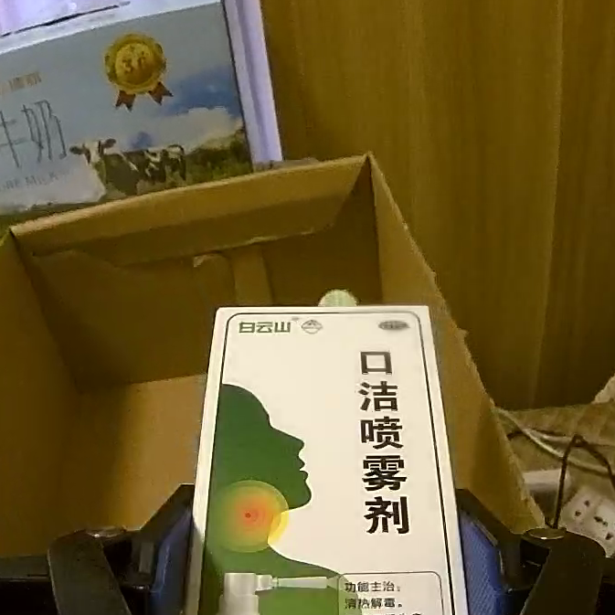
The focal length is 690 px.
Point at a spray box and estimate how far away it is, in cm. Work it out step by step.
Position in the image: (335, 484)
Edges: (193, 497), (455, 499)
Span in the image = √((455 - 193)² + (499 - 497)²) = 262 px
Physical span ≈ 5.1 cm
Distance = focal length · physical span / span in the image = 690 · 5.1 / 262 = 13.4 cm
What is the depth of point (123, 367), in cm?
42.5
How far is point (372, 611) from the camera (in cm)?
11.3
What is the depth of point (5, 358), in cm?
32.9
